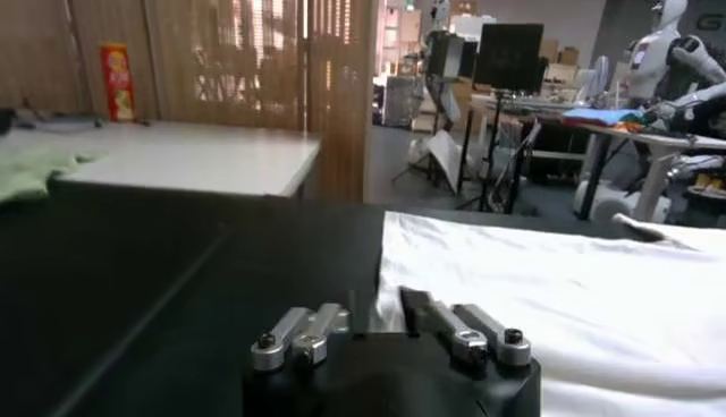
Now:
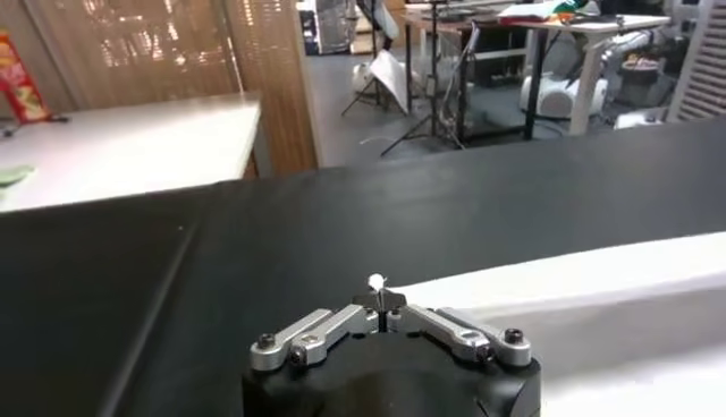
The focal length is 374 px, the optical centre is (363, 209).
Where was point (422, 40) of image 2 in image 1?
[482, 127]
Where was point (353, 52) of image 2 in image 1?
[413, 128]
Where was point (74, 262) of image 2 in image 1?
[115, 231]
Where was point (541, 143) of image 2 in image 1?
[600, 224]
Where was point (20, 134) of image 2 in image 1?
[108, 127]
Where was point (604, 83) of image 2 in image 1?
[666, 201]
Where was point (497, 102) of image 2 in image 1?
[549, 201]
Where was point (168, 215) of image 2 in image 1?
[212, 212]
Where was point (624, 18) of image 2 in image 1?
[696, 137]
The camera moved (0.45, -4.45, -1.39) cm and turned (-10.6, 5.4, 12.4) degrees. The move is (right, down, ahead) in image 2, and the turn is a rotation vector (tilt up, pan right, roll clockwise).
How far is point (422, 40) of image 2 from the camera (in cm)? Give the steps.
In image 1: (482, 127)
Lens distortion: small
With the camera's turn undone = (482, 127) rotated by (10.6, -5.4, -12.4) degrees = (422, 32)
Shift in y = 32 − 40 = -8 px, too small to triangulate
Depth ≈ 349.1 cm
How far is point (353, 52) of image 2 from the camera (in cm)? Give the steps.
In image 1: (413, 128)
Lens distortion: small
With the camera's turn undone = (413, 128) rotated by (10.6, -5.4, -12.4) degrees = (352, 47)
Shift in y = 47 − 52 = -5 px, too small to triangulate
Depth ≈ 580.3 cm
